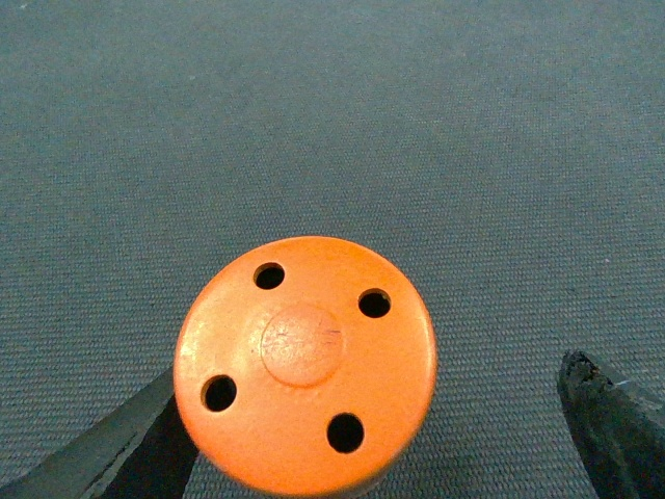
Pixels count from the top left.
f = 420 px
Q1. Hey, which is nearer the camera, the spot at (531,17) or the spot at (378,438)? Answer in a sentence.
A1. In the comparison between the spot at (531,17) and the spot at (378,438), the closer to the camera is the spot at (378,438).

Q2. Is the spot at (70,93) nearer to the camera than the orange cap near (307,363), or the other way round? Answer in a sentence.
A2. When the orange cap near (307,363) and the spot at (70,93) are compared by distance to the camera, the closer is the orange cap near (307,363).

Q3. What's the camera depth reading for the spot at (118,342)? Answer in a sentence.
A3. From where the picture was taken, the spot at (118,342) is about 6.1 inches away.

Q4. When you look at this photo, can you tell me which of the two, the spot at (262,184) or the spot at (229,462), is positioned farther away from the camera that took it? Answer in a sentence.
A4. Of the pair the spot at (262,184) and the spot at (229,462), the one farther out is the spot at (262,184).

